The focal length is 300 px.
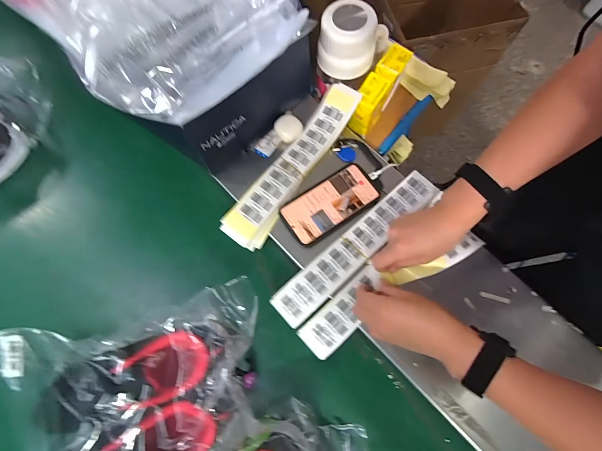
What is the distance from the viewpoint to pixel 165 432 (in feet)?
1.185

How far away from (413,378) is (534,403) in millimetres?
158

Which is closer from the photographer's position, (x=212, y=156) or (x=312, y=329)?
(x=312, y=329)

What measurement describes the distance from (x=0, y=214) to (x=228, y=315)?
46.9 centimetres

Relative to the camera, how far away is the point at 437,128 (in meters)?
1.336

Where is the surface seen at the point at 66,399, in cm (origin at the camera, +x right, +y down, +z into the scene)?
(-26.3, 19.6, 33.4)

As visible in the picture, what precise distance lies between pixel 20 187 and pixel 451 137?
144.7cm

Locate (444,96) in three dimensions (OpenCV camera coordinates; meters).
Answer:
(0.305, -0.275, 0.632)

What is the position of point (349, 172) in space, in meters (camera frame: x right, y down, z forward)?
(0.083, -0.090, 0.509)

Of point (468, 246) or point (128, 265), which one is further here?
point (128, 265)

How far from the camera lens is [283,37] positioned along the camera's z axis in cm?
45.2

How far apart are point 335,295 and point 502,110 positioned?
1.399 metres

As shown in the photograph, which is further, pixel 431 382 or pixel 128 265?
pixel 128 265

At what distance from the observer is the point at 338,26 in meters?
0.455

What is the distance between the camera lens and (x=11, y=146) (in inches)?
19.65

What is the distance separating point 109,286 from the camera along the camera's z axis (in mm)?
495

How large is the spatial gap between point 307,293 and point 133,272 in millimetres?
296

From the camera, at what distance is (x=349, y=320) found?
43.6 cm

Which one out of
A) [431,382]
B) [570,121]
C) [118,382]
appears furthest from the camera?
[431,382]

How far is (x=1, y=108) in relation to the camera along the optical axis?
51.4 cm

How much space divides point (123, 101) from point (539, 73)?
175.7cm

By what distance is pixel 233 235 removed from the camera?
1.568ft

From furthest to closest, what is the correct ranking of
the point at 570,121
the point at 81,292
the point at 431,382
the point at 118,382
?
the point at 81,292 > the point at 431,382 > the point at 118,382 > the point at 570,121
